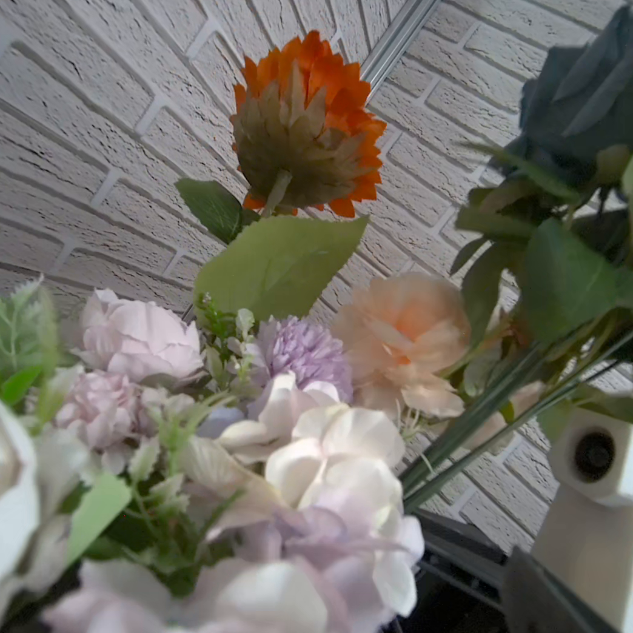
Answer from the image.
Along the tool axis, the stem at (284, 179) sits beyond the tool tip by 18.7 cm.
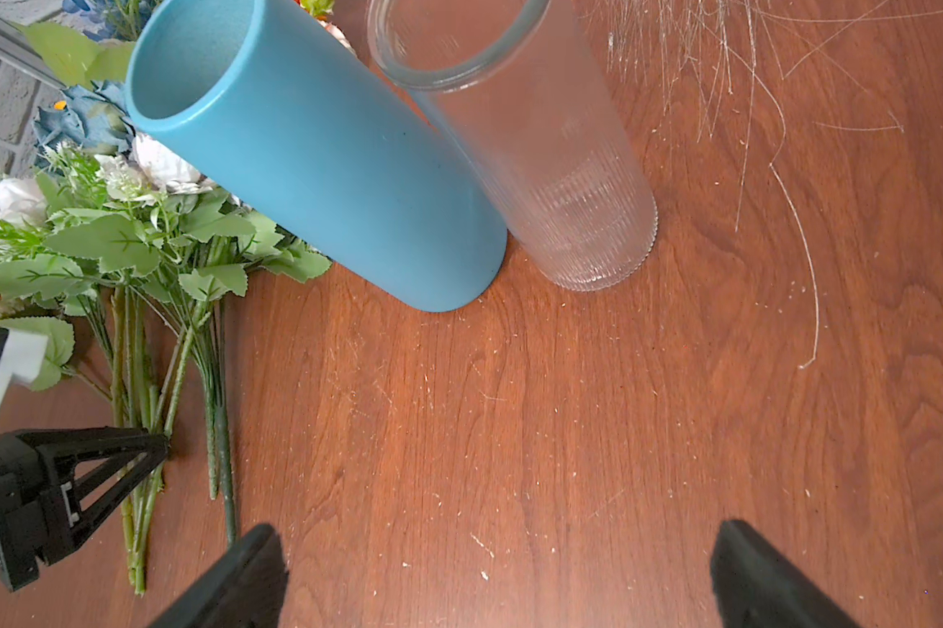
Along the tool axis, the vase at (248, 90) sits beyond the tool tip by 11.8 cm.
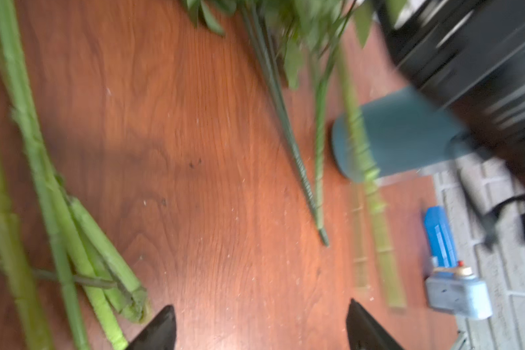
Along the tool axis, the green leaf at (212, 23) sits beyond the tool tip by 19.0 cm.
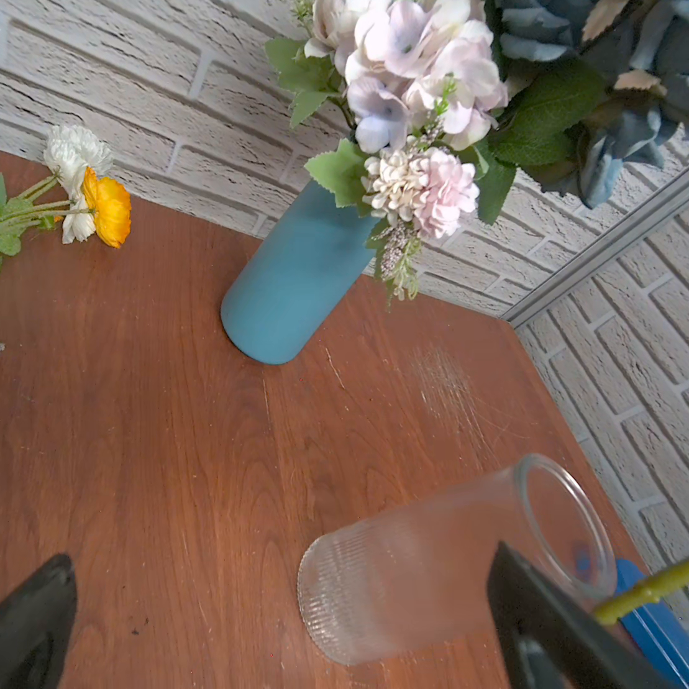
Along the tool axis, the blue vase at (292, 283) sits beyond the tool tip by 28.8 cm.
